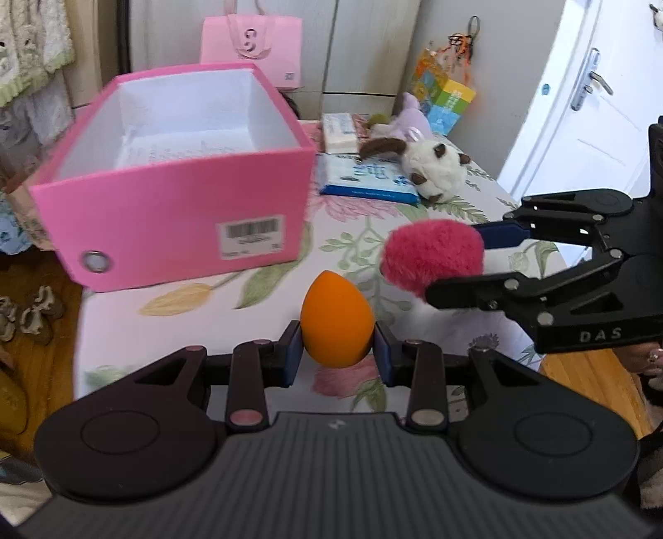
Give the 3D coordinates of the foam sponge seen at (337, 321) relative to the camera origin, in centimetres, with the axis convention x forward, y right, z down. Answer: [14.3, 0.1, 3.0]
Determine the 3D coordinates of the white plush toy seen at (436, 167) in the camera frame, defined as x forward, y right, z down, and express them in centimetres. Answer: [33.9, 11.8, -10.4]
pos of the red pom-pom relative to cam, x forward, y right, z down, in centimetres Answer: [17.1, 5.2, -0.2]
